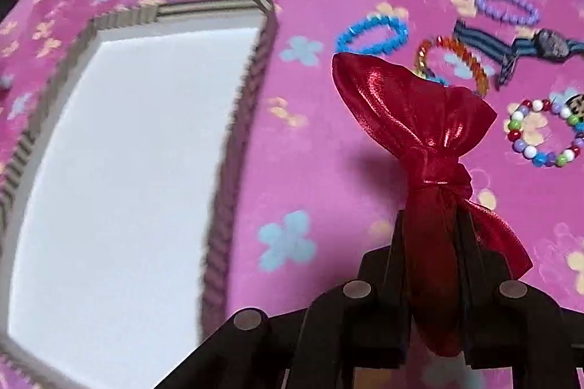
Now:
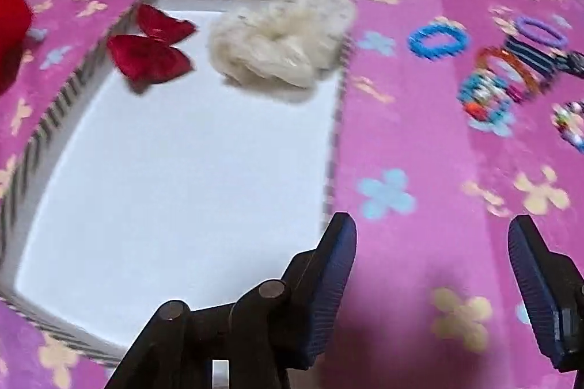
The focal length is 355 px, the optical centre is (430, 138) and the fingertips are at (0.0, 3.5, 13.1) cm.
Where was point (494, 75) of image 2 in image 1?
[436, 73]
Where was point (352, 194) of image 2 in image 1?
[250, 244]
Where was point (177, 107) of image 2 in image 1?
[109, 155]
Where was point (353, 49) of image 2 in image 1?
[272, 63]
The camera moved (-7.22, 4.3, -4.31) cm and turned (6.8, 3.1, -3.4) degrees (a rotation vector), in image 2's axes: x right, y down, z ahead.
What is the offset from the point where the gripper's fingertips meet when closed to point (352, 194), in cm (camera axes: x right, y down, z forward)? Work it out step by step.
In image 1: (250, 244)
Lens distortion: too large to triangulate
Estimated depth ~ 21.7 cm
Right of the camera ~ -4.9 cm
Down from the camera ~ 3.5 cm
From the fingertips = (right, down, depth) - fingertips = (-4.9, 3.5, 21.7) - (0.0, 3.5, 13.1) = (-4.9, 0.0, 8.6) cm
If I closed now, would that point be between the fingertips? no
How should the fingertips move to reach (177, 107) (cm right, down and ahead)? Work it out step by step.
In image 1: (109, 155)
Lens distortion: too large to triangulate
Estimated depth ~ 21.7 cm
Right of the camera ~ -19.1 cm
Down from the camera ~ -2.3 cm
From the fingertips = (right, down, depth) - fingertips = (-19.1, -2.3, 21.7) - (0.0, 3.5, 13.1) = (-19.1, -5.8, 8.6) cm
If I closed now, would that point be between the fingertips? no
